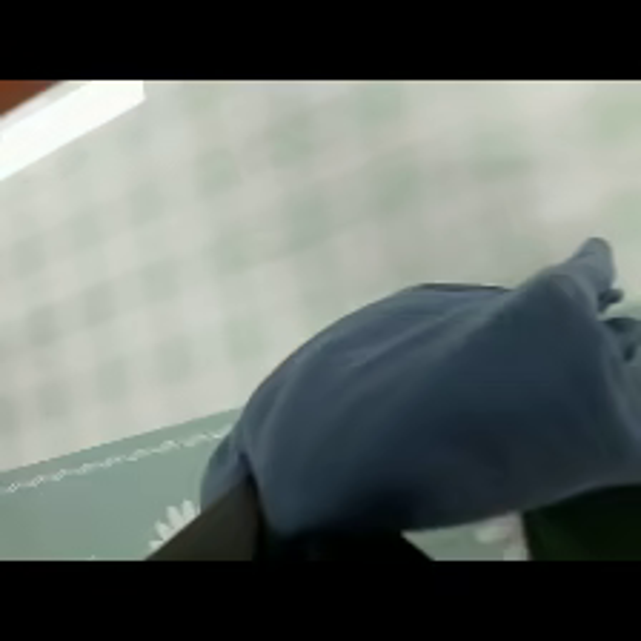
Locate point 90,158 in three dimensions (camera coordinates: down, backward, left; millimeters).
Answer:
(-202, -673, 193)

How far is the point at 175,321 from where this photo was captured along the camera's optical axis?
630mm

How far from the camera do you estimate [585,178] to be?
480 mm

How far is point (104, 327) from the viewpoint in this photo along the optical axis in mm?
665

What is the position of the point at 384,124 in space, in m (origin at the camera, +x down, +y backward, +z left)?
(-0.191, -0.539, -0.088)

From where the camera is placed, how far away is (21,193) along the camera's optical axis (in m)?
0.713

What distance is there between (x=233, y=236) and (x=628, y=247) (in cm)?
32.2

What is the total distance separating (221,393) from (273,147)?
228mm

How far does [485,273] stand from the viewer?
50.8 centimetres

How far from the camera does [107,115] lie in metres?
0.663

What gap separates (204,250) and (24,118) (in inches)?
10.83

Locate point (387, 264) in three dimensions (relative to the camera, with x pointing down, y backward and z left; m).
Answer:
(-0.076, -0.543, -0.091)

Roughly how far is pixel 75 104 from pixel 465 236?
1.399 feet

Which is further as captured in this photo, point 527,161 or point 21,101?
point 21,101

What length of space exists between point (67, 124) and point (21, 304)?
0.197 meters

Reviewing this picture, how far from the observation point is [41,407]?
70.4 centimetres

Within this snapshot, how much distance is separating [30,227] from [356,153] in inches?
14.52

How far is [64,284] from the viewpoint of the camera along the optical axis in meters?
0.686

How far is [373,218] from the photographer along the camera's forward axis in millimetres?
547

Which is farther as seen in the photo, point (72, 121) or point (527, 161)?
point (72, 121)
